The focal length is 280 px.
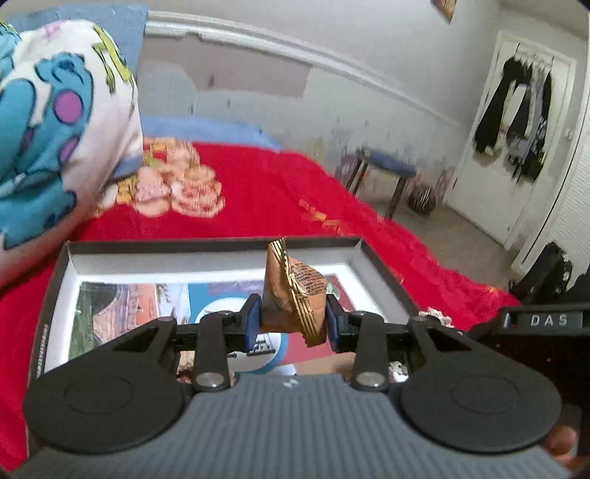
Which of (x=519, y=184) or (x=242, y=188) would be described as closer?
(x=242, y=188)

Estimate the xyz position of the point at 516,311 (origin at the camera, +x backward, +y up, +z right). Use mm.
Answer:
(-98, -39, 112)

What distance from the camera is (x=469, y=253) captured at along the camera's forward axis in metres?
1.773

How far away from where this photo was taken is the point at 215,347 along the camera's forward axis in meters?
0.075

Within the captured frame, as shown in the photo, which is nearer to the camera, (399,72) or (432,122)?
(399,72)

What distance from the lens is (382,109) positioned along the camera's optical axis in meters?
1.423

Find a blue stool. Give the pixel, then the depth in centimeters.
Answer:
(388, 163), 112.8 centimeters

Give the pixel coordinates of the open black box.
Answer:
(55,279)

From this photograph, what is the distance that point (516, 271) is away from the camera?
1.574 meters

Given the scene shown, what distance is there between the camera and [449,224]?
2110mm

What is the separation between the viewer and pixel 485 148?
2.020 metres

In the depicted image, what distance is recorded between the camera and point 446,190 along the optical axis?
8.267 ft

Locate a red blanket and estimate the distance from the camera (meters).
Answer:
[257, 192], 0.442 meters

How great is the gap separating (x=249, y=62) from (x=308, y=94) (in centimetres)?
32.8

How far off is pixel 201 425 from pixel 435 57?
2.095m

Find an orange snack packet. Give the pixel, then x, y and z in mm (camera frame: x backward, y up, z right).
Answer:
[292, 292], at (-125, -27, 1)

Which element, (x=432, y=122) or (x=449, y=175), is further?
(x=449, y=175)

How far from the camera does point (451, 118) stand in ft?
6.194

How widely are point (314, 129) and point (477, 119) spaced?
2022 millimetres

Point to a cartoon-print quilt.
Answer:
(55, 122)

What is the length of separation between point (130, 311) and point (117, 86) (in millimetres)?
257

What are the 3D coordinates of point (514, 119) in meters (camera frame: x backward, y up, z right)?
(-1.693, 1.026, 2.005)
